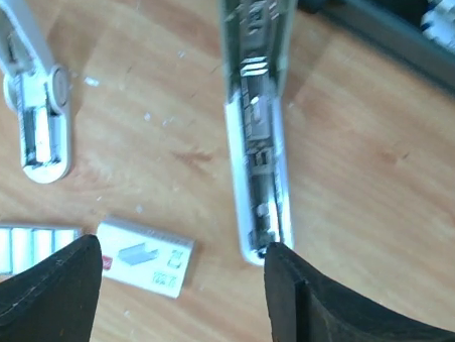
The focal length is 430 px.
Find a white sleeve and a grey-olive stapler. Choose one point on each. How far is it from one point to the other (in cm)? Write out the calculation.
White sleeve: at (145, 256), depth ≈ 24.4 cm
Grey-olive stapler: at (260, 126), depth ≈ 21.2 cm
Offset in the image plane ≈ 9.1 cm
Depth offset = 24.4 - 21.2 = 3.2 cm
Total distance = √(offset in the image plane² + depth offset²) = √(9.1² + 3.2²) = 9.6 cm
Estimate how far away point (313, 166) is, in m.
0.248
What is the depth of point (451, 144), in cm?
24.2
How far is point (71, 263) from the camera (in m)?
0.115
